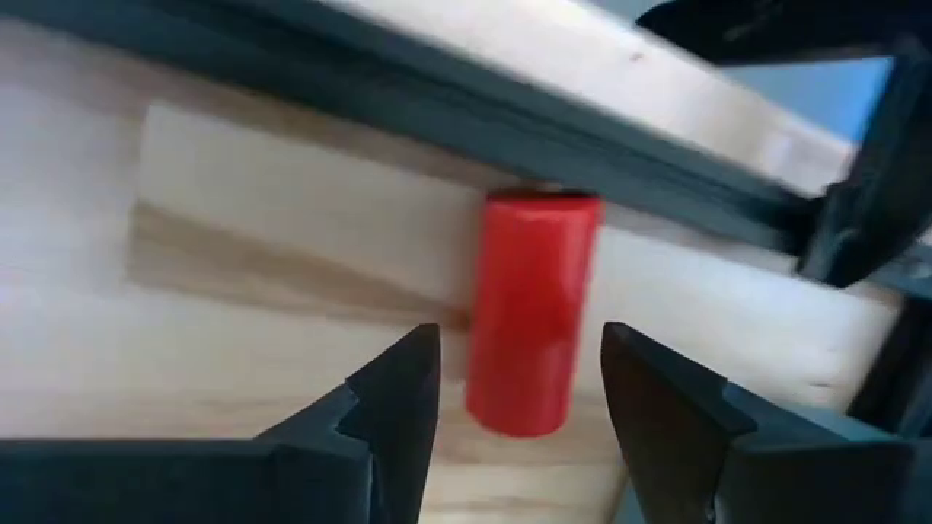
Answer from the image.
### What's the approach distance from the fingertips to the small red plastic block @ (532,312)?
0.3 in.

